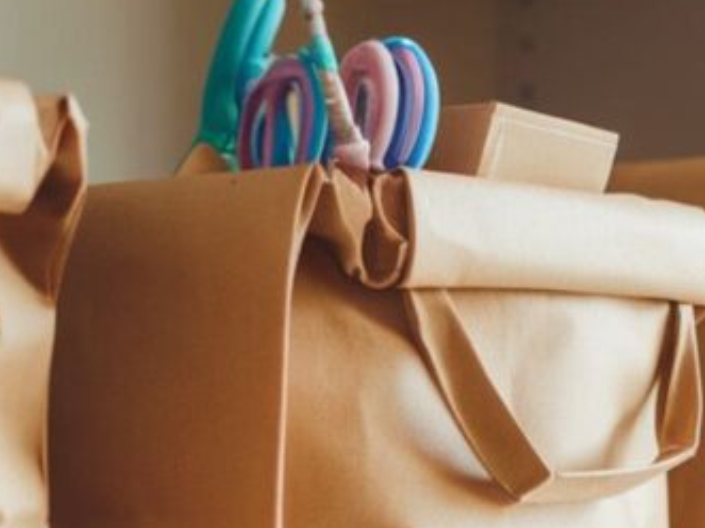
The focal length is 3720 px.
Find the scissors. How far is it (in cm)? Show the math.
Pixel: (392, 99)
Endpoints: (378, 39), (410, 165)
Apparent span = sqrt((410 - 378)^2 + (165 - 39)^2) = 130 px
True span ≈ 4.5 cm
Distance from the camera = focal length * true span / apparent span = 3720 * 4.5 / 130 = 128.8 cm
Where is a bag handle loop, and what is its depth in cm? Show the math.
Pixel: (512, 435)
Endpoints: (433, 377), (699, 441)
Apparent span = sqrt((699 - 433)^2 + (441 - 377)^2) = 274 px
True span ≈ 8.9 cm
Distance from the camera = focal length * true span / apparent span = 3720 * 8.9 / 274 = 120.8 cm
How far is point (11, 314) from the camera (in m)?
1.117
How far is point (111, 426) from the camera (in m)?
1.212
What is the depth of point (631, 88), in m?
1.762
